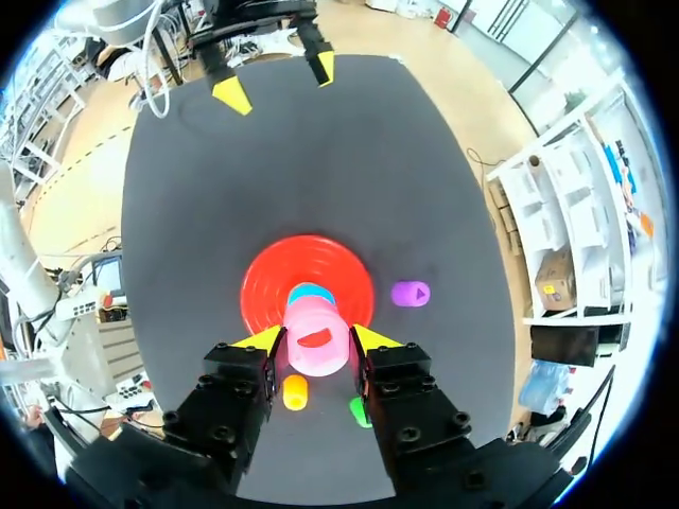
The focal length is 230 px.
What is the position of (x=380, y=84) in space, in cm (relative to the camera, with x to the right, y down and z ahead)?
(11.7, -35.8, 38.4)

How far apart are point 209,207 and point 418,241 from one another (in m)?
0.32

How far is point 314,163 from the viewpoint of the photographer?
12.98 inches

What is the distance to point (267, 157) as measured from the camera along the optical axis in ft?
1.06

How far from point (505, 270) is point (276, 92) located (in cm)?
57.4

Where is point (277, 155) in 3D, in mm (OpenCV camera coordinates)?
(-77, -145, 325)

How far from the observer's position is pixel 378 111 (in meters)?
0.37

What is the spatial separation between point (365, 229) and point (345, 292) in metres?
0.10

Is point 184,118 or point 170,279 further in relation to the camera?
point 184,118

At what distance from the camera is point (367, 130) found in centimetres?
35.4

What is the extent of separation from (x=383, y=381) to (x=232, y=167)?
1.130 ft

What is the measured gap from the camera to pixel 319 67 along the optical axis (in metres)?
0.17

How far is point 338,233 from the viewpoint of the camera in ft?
1.04

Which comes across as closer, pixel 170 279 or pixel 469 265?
pixel 170 279

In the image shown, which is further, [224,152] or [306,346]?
[224,152]

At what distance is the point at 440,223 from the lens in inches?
13.41

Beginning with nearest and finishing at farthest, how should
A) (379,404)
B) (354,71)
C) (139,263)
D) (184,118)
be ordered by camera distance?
1. (379,404)
2. (139,263)
3. (184,118)
4. (354,71)

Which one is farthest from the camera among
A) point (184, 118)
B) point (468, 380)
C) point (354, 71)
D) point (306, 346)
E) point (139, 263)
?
point (354, 71)

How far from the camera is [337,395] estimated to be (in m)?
0.27

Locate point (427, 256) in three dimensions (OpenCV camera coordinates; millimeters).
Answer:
(157, 13, 327)

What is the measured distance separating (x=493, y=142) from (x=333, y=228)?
6.678ft

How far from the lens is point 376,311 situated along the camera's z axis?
11.93 inches

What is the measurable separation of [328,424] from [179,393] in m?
0.24
